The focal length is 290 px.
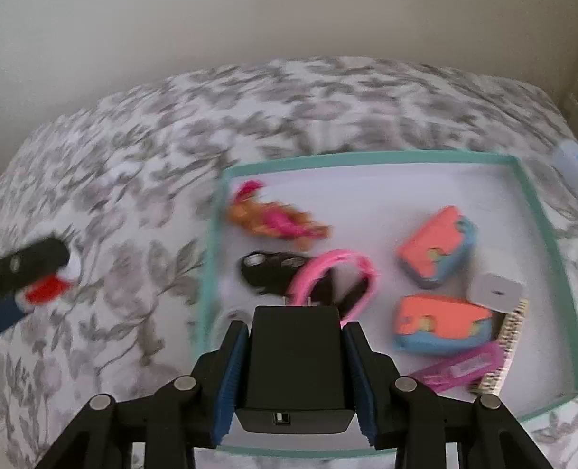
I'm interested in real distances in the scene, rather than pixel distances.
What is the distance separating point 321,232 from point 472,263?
0.386ft

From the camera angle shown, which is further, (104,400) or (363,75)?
(363,75)

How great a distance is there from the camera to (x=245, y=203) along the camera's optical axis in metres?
0.226

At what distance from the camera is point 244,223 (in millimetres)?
225

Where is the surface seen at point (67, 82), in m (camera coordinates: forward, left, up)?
(0.490, 0.541, 0.386)

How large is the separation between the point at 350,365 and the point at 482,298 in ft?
0.429

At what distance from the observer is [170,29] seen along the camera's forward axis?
409 mm

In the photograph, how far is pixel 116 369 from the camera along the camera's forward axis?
207 millimetres

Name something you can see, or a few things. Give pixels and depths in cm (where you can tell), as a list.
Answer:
- teal-rimmed white tray (543,221)
- pink band (333,278)
- white cube adapter (498,290): 15.6 cm
- red bottle (44,290): 11.3 cm
- black USB charger block (296,368): 9.3 cm
- black toy car (266,271): 19.9 cm

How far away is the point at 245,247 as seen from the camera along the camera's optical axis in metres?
0.245

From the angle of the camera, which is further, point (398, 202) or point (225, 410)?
point (398, 202)

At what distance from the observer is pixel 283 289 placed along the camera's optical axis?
0.677 feet

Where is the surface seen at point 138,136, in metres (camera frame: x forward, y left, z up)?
(0.376, 0.223, 0.148)

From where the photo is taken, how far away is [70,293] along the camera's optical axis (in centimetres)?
25.7

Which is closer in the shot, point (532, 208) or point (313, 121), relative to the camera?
point (532, 208)

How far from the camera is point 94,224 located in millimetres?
301

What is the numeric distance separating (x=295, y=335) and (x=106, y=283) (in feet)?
0.802

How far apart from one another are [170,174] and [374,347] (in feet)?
0.915
